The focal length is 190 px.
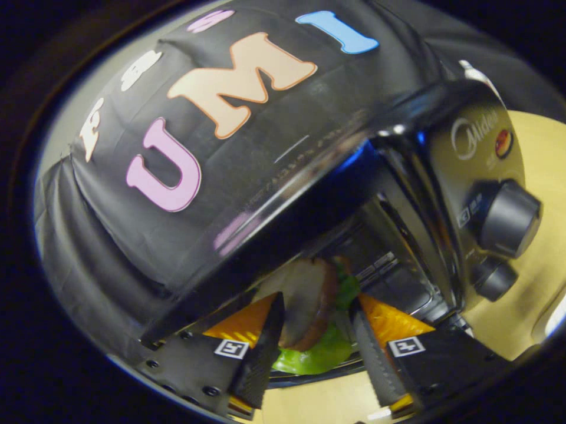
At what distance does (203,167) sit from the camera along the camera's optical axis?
0.541 meters

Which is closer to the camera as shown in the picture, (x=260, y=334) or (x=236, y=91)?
(x=260, y=334)

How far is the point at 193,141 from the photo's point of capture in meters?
0.500

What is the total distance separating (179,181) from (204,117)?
23.8cm

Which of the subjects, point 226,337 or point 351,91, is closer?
point 226,337

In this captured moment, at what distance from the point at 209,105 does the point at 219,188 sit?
29.1 centimetres

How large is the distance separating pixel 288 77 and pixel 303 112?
5.44 inches

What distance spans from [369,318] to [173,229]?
28.19 inches

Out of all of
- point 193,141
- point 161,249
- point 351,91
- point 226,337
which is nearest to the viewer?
point 226,337

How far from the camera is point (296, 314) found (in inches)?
4.57

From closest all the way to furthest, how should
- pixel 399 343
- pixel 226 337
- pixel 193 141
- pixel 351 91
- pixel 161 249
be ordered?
pixel 399 343 < pixel 226 337 < pixel 351 91 < pixel 193 141 < pixel 161 249

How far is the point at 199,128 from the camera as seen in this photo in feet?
1.578

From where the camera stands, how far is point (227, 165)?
0.538m

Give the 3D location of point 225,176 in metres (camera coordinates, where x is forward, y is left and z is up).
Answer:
(0.554, 0.175, 0.121)

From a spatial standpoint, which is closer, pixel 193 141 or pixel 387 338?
pixel 387 338

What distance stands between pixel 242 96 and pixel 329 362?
2.023 ft

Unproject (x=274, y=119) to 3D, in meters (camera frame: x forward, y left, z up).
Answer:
(0.474, 0.035, 0.290)

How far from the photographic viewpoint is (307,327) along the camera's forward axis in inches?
3.89

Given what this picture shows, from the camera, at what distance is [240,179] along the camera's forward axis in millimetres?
557

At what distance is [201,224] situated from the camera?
62.6 cm

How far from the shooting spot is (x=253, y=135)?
1.626 ft

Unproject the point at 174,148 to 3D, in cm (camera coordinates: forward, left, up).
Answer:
(50.9, 35.4, 22.6)

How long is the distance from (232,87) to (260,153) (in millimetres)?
254
